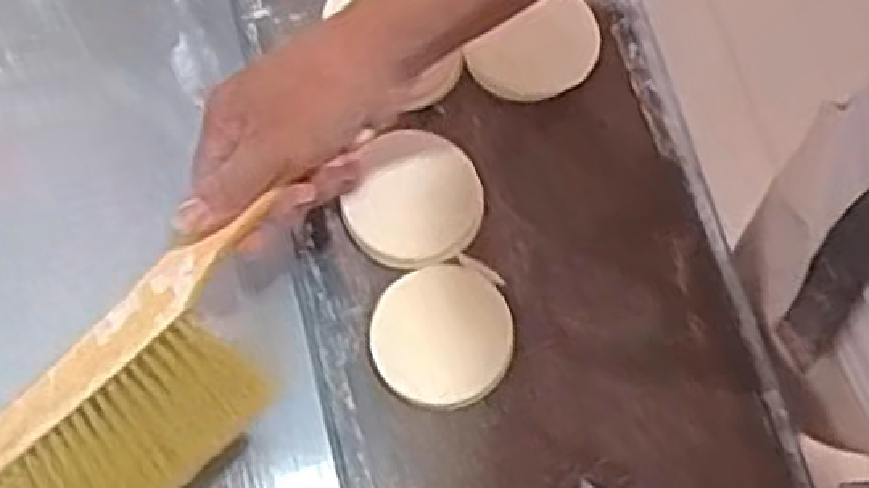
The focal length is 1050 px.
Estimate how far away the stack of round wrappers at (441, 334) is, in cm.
64.7
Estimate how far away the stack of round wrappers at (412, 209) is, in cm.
66.7
